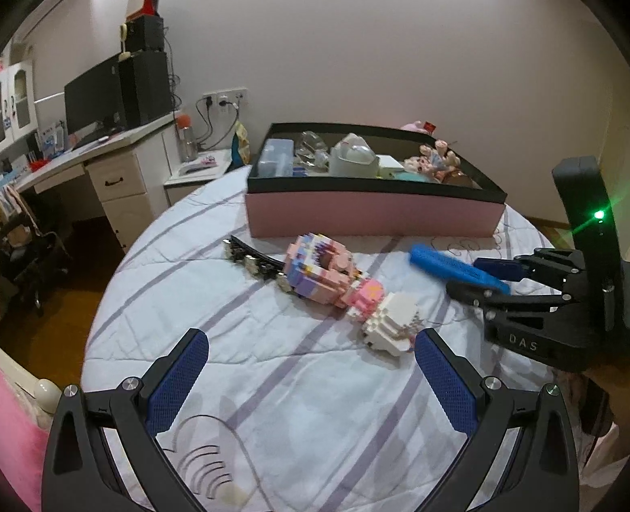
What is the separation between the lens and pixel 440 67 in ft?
3.151

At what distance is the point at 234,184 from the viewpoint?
314 millimetres

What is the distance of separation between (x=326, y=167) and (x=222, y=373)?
29.6cm

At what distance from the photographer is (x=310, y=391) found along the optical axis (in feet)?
0.408

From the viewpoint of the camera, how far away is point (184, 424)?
10.0cm

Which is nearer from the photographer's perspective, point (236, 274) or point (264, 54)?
point (236, 274)

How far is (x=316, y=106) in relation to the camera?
1.136m

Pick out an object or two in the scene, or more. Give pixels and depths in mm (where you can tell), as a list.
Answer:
- tube (437, 260): 194 mm
- desk (73, 161)
- nightstand (194, 173): 1009 mm
- black hair clip (255, 262): 191 mm

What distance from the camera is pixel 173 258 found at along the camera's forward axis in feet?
0.657

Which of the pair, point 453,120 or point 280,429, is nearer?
point 280,429

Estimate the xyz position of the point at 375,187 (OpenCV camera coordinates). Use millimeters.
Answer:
(52, -59, 206)

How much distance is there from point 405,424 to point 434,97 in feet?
5.035

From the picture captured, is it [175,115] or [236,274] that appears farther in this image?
[175,115]

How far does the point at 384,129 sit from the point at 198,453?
1.539 ft

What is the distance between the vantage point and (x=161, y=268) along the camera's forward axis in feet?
0.625

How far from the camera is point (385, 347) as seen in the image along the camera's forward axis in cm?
13.8

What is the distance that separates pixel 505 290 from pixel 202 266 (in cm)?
26.1

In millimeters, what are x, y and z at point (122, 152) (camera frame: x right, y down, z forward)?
(-740, -402, 685)
